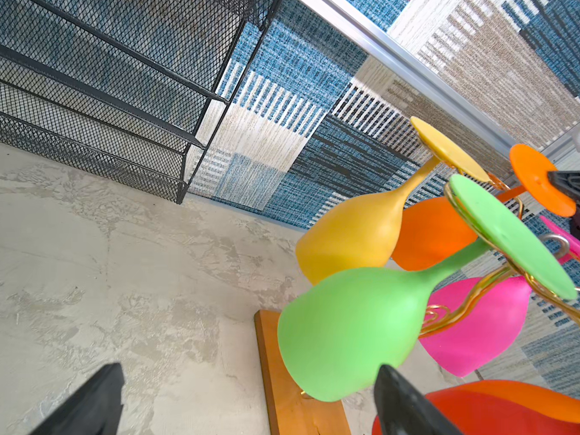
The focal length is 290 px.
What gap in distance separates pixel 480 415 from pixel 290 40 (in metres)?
0.479

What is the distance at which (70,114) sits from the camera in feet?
1.306

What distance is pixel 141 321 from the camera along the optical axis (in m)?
0.349

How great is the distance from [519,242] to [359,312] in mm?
92

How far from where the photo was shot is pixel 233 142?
1.812 feet

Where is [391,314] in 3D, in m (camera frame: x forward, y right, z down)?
(0.197, 0.063, 0.059)

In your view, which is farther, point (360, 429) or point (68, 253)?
point (360, 429)

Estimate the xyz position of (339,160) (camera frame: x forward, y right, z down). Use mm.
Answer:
(658, 103, -118)

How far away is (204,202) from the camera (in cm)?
57.0

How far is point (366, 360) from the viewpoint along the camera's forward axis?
7.91 inches

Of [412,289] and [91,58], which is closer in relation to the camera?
[412,289]

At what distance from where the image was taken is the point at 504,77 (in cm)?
61.3

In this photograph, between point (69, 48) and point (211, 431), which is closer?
point (211, 431)

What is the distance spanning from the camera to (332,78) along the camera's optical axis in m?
0.525

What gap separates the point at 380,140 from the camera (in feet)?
2.138

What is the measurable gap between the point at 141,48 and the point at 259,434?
52.9 centimetres

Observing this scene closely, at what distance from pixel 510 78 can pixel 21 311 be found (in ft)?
2.836

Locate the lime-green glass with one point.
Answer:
(345,332)
